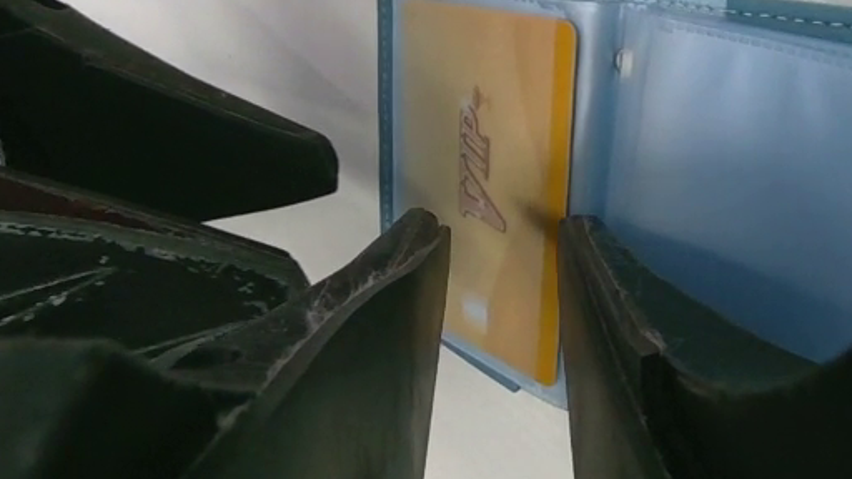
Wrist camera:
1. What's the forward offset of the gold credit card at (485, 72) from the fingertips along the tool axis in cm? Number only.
4.0
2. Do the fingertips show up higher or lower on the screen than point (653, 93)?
lower
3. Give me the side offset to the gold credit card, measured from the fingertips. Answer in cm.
0.4 to the left
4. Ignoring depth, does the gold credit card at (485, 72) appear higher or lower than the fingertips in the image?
higher
